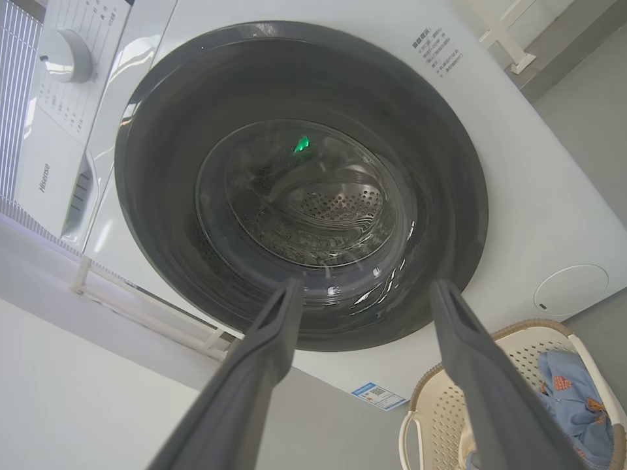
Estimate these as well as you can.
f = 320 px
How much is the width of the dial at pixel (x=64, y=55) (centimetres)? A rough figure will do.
The dial at pixel (x=64, y=55): about 6 cm.

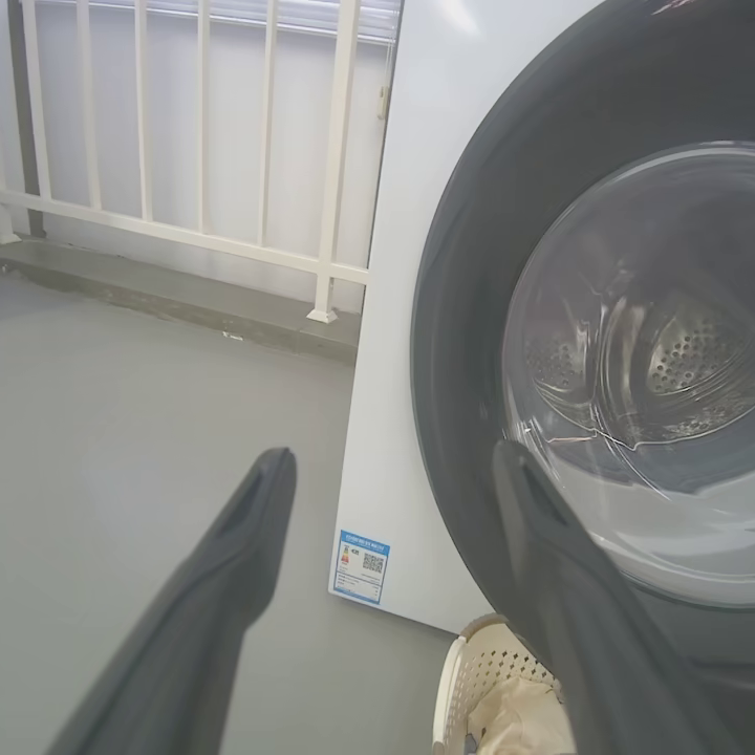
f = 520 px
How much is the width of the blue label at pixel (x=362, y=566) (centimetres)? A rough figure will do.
The blue label at pixel (x=362, y=566): about 6 cm.

